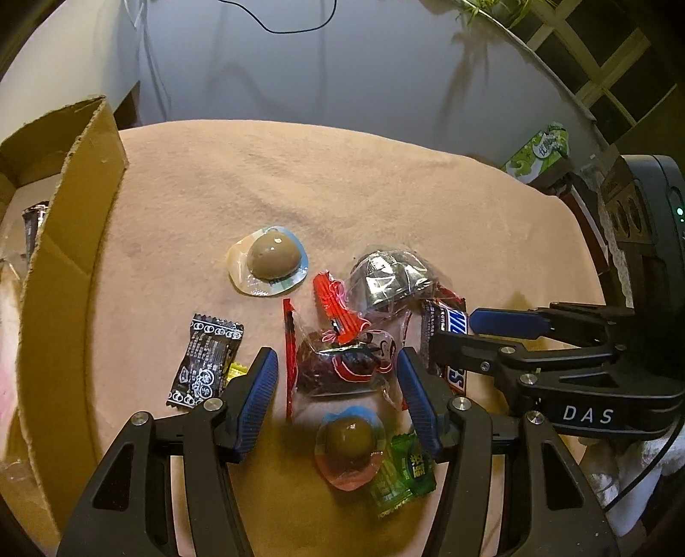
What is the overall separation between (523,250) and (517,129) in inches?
27.24

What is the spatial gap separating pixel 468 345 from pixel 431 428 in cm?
6.2

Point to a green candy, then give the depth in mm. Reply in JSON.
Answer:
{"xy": [405, 471], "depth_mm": 117}

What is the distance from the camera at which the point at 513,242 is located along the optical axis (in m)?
0.221

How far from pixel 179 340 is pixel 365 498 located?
0.134 meters

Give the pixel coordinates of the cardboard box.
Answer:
(72, 239)

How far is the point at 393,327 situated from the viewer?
152 millimetres

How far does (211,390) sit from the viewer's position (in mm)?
102

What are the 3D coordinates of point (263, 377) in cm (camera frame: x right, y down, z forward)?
(-2.9, 3.8, 9.6)

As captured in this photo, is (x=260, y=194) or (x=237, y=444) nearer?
(x=237, y=444)

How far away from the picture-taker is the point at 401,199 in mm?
191

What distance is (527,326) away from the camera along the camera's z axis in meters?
0.137

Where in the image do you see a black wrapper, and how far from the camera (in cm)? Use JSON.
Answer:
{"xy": [205, 360], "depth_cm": 10.7}

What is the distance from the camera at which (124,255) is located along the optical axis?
117 mm

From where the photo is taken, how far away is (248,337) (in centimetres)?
12.7

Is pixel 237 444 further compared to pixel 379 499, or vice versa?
pixel 379 499

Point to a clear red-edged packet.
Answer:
(342, 364)

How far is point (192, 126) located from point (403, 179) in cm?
18.0

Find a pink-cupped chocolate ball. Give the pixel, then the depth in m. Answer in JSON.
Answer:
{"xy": [349, 446], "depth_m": 0.111}

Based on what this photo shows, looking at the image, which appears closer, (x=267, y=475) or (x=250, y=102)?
(x=267, y=475)

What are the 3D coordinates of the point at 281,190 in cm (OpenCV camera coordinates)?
(-3.7, -6.0, 16.1)

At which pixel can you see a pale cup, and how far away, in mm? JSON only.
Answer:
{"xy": [269, 266], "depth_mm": 133}

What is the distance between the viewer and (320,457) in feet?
0.369
